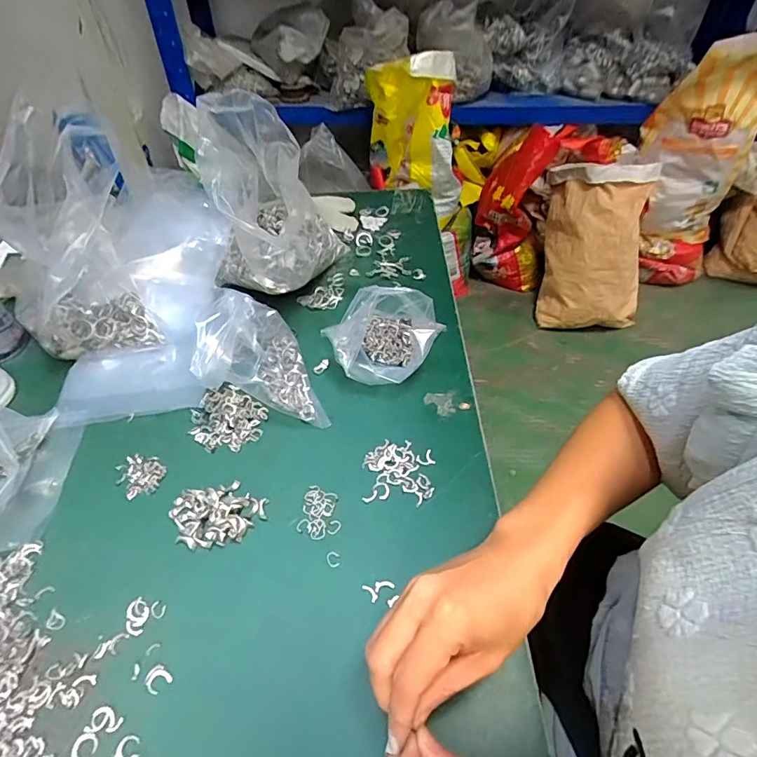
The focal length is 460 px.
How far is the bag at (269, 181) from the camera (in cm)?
54.8
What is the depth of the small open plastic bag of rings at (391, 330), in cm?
48.5
